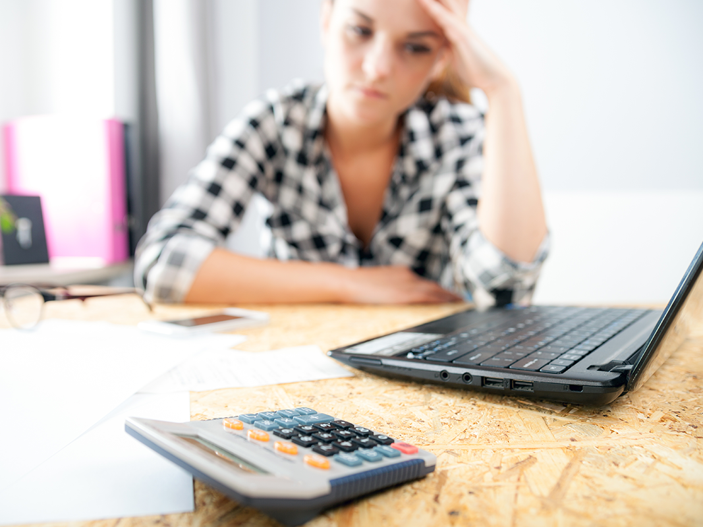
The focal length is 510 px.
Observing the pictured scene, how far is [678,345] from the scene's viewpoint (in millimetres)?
580

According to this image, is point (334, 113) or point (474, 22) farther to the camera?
point (474, 22)

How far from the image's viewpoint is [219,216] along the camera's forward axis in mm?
1063

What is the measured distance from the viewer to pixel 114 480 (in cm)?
26

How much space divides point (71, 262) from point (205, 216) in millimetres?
876

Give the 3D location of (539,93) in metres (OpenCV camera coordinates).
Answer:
(0.78, -0.71, 2.17)

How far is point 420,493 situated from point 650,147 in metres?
2.31

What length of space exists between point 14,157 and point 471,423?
1809mm

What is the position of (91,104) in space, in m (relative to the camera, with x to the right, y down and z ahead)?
(-1.00, -0.61, 1.90)

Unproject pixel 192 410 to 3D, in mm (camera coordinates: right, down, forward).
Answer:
(-118, 109, 371)

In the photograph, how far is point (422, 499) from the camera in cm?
25

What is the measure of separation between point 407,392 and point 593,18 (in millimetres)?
2231

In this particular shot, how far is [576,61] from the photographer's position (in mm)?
2141

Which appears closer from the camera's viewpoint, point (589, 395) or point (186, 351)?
point (589, 395)

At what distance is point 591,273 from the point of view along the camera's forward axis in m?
2.09

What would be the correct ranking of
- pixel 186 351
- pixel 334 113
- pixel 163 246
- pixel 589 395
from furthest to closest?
pixel 334 113, pixel 163 246, pixel 186 351, pixel 589 395

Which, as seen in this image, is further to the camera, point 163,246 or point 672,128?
point 672,128

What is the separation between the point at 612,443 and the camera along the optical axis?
1.06 feet

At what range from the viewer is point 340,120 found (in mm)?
1188

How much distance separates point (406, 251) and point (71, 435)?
975 millimetres

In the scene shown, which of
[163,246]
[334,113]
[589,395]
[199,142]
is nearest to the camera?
[589,395]

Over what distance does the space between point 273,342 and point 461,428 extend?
1.05ft

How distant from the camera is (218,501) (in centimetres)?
24
